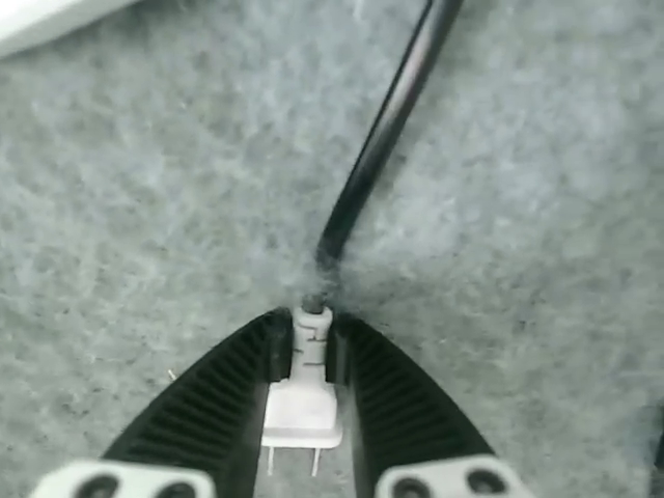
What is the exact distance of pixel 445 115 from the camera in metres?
0.10

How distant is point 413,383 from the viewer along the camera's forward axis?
9.9cm

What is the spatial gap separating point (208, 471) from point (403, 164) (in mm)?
72

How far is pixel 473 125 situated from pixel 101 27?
7.9 centimetres

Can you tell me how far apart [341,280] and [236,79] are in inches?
2.13

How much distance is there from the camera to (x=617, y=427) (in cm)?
13.9

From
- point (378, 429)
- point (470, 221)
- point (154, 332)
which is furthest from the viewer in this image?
point (154, 332)

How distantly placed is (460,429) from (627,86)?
7.5cm

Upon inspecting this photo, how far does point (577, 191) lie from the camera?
10.5cm

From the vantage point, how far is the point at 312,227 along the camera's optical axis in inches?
4.50

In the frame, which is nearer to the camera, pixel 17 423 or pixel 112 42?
pixel 112 42

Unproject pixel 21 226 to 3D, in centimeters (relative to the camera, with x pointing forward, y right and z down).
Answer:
(12.0, -7.8, -0.4)

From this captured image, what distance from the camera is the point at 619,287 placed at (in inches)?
4.58

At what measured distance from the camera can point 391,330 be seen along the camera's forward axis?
126 mm

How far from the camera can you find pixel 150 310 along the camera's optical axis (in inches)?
5.11

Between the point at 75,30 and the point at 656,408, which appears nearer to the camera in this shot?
the point at 75,30

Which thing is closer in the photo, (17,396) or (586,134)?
(586,134)

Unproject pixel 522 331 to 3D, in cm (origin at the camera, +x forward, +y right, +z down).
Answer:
(12.4, 5.1, 2.3)

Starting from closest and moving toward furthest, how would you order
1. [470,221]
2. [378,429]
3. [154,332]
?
[378,429]
[470,221]
[154,332]

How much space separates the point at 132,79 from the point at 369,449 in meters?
0.09

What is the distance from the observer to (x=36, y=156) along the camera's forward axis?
110 millimetres

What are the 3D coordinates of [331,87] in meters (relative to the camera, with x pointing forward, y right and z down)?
(0.098, 0.001, -0.033)

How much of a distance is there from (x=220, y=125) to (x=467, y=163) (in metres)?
0.06
